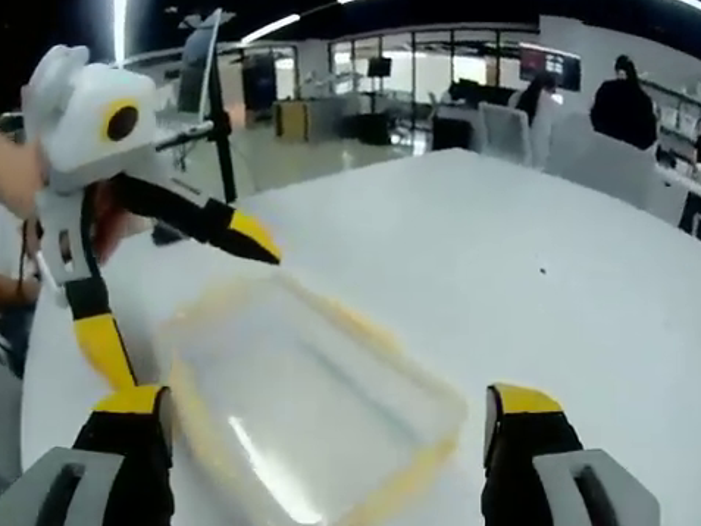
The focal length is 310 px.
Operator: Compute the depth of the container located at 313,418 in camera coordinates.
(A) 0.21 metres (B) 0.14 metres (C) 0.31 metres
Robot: A
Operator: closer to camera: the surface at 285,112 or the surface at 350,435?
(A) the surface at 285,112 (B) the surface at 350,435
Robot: B
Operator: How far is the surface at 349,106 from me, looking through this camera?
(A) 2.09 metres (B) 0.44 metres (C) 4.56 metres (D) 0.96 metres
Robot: C
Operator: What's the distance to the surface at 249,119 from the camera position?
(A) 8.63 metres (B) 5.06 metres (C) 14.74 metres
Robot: B
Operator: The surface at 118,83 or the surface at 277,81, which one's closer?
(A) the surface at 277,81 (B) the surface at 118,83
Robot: B
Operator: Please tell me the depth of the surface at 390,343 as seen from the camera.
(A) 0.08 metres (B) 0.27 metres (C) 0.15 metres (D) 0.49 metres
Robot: B
